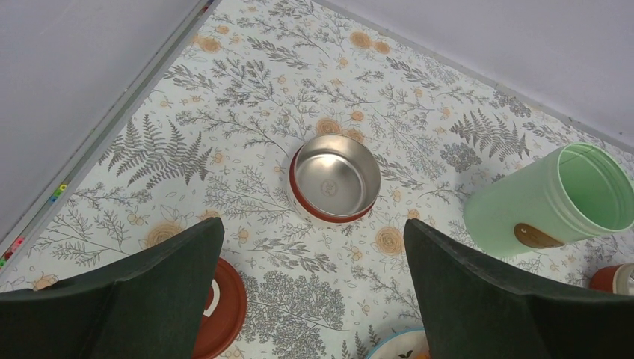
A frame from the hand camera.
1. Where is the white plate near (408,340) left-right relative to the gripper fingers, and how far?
Close to 10.7 centimetres right.
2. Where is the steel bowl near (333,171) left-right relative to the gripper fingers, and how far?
Close to 2.3 centimetres right.
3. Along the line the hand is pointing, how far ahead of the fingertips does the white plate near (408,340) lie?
The white plate near (408,340): 1.7 centimetres.
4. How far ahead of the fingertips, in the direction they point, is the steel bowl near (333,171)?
The steel bowl near (333,171) is 21.5 centimetres ahead.
